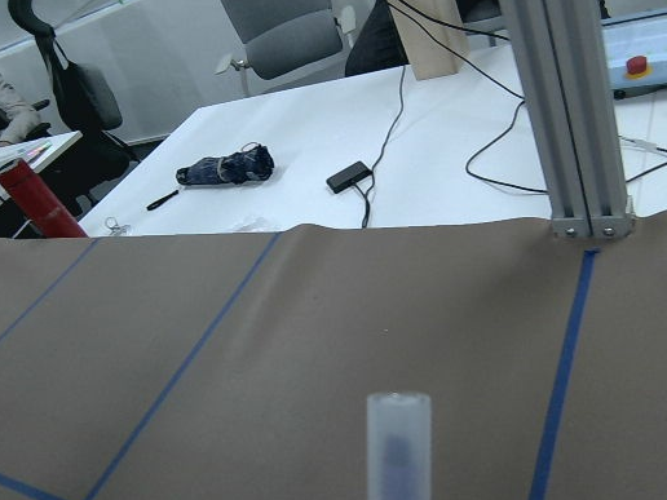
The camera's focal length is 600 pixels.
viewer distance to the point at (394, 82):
50.9 in
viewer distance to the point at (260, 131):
55.0 in
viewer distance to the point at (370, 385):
20.8 in
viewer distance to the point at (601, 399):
16.9 in
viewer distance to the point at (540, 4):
16.9 in
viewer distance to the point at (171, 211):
49.5 in
